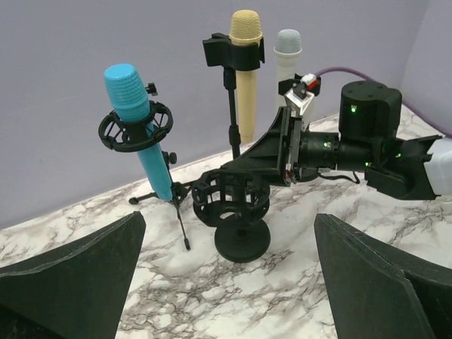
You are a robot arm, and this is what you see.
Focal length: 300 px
Input: Using screen coordinates where y increases downward, is the dy needed to move a cursor from the blue mic at 125,86 to the yellow mic at 246,30 positive or negative?
Output: negative
Input: If motion from the yellow mic at 246,30's position to the blue mic at 125,86's position continued one more equal step, would it end up to the right or left of the blue mic at 125,86?
Output: left
Input: The arm must reach the yellow mic at 246,30, starting from the blue mic at 125,86; which direction across the image is that, right or left?
Output: right
